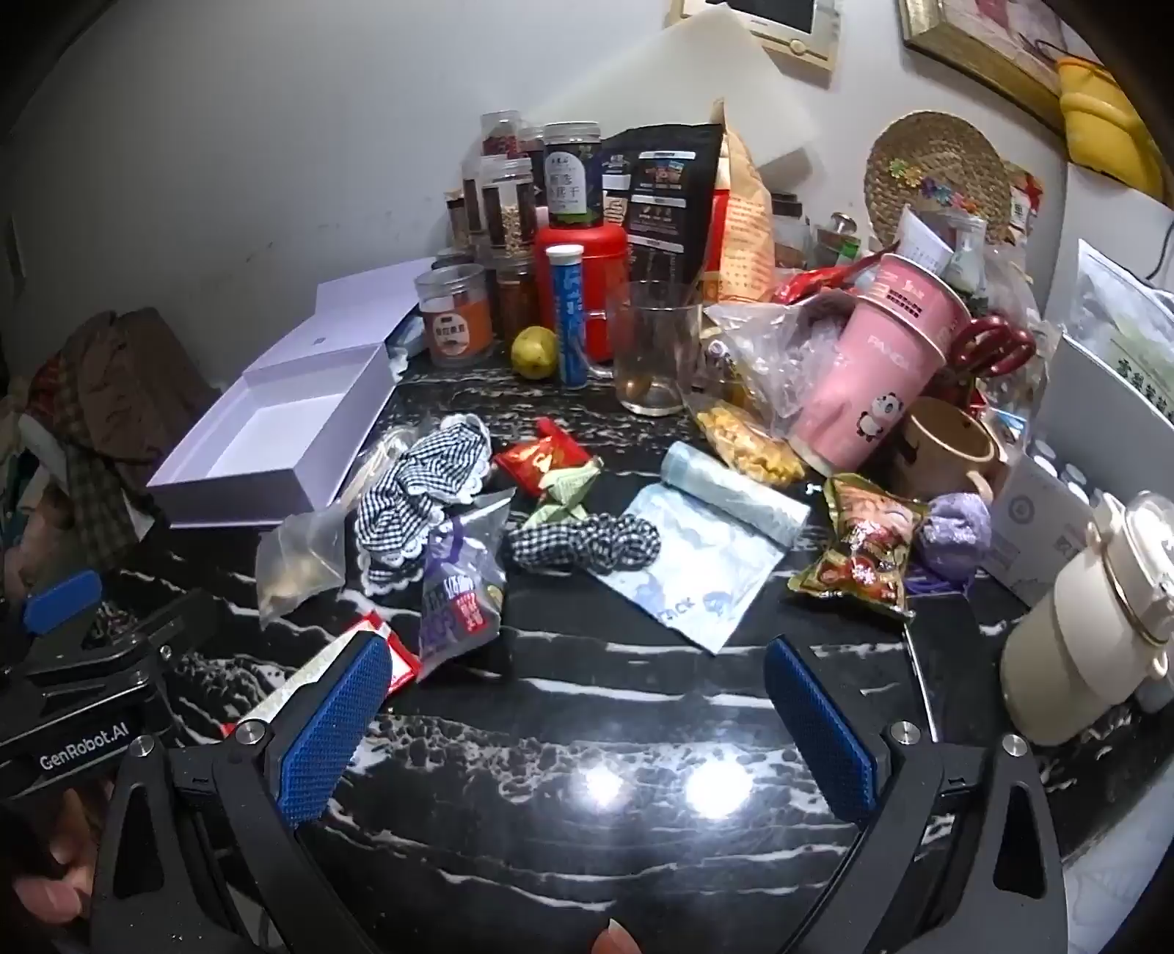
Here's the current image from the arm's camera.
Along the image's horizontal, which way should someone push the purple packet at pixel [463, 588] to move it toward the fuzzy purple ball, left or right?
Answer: right
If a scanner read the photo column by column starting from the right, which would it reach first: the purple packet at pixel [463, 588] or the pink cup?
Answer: the pink cup
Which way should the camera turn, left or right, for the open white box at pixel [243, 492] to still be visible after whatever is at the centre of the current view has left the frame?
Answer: left
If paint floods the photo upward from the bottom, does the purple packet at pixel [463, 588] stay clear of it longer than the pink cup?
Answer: no
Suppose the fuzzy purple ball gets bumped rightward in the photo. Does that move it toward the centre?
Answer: no
